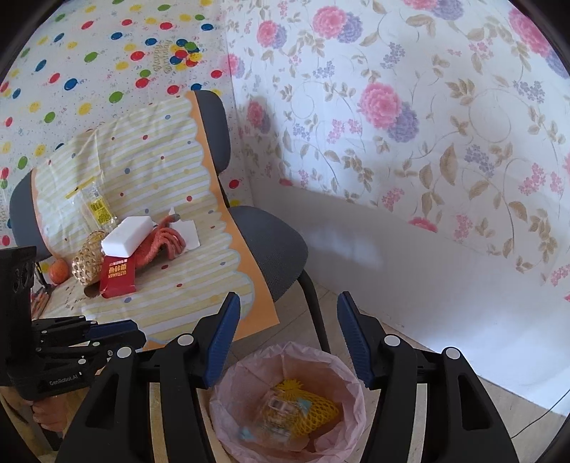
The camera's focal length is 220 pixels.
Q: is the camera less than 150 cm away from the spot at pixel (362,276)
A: Yes
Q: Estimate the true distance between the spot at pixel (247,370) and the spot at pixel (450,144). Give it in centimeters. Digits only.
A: 61.3
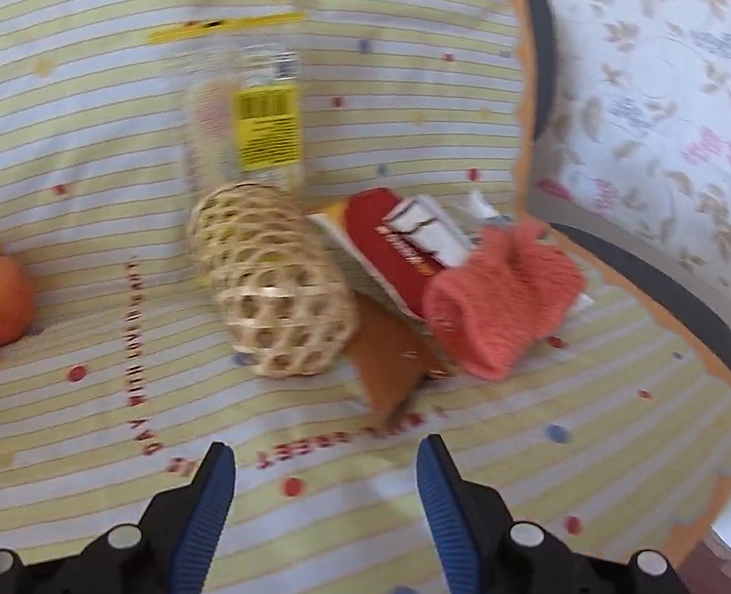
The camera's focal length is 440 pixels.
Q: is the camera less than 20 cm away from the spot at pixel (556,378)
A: No
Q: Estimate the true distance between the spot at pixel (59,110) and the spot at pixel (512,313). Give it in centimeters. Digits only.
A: 34.3
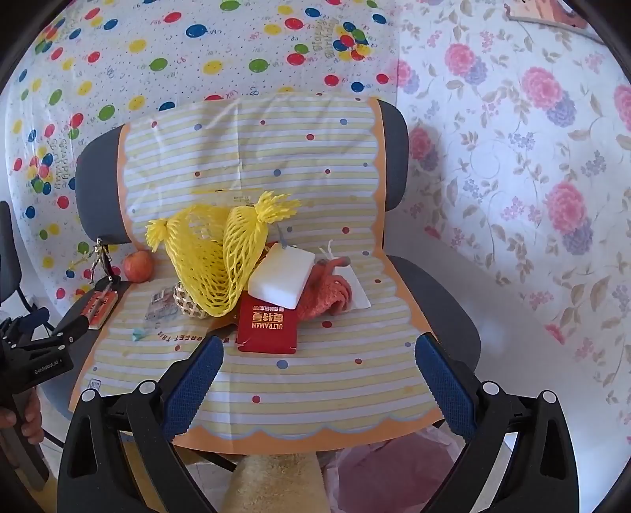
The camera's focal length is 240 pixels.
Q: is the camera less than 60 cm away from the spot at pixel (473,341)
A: Yes
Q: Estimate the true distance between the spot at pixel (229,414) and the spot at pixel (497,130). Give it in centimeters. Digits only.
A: 73.5
